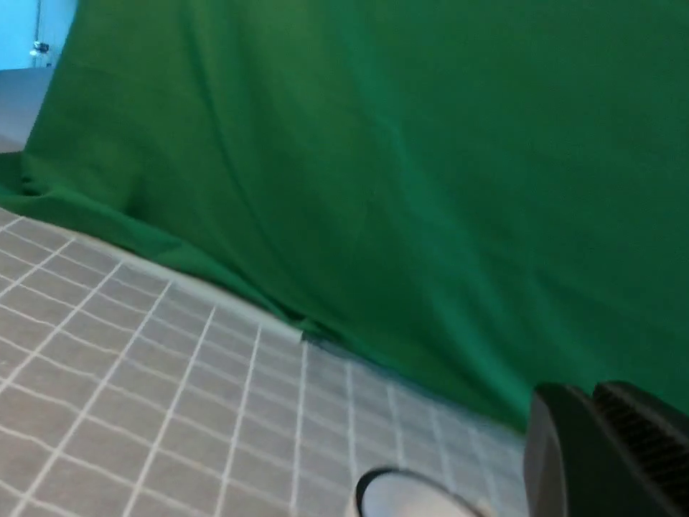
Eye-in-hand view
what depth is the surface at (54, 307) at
18.6 inches.
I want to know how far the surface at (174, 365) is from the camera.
19.1 inches.
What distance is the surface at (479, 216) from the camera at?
25.7 inches.
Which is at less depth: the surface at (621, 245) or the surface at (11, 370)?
The surface at (11, 370).
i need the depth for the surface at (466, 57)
24.0 inches.
